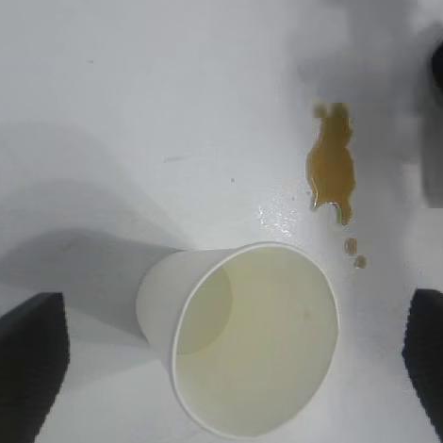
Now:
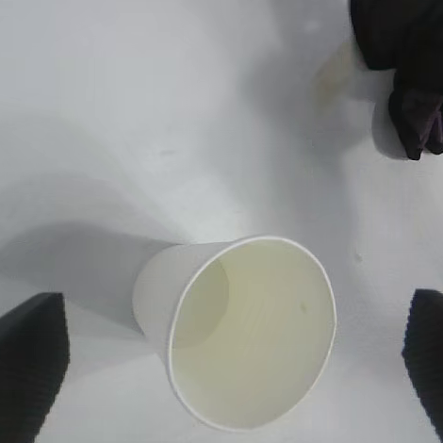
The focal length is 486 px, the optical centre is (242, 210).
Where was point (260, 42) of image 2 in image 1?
[263, 50]
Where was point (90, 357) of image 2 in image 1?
[93, 364]
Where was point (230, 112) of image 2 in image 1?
[233, 119]
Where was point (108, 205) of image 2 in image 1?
[112, 212]
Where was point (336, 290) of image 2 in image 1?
[340, 297]
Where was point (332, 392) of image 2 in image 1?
[335, 399]
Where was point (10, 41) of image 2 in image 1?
[16, 49]
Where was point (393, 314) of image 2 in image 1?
[396, 321]
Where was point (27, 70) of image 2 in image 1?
[33, 78]
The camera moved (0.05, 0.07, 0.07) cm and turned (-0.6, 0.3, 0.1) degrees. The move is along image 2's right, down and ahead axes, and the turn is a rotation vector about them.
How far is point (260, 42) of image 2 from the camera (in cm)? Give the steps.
In image 1: (263, 50)
Lens distortion: small
Without the rotation = (263, 50) rotated by (0.6, -0.3, -0.1) degrees = (260, 44)
Parallax in y = 44 - 42 = 2 px, too small to triangulate
Depth by eye ~ 26.0 cm
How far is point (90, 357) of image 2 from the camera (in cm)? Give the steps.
In image 1: (93, 364)
Lens distortion: small
Without the rotation = (93, 364) rotated by (0.6, -0.3, -0.1) degrees = (91, 359)
Parallax in y = 359 - 357 = 2 px, too small to triangulate
Depth by eye ~ 21.6 cm
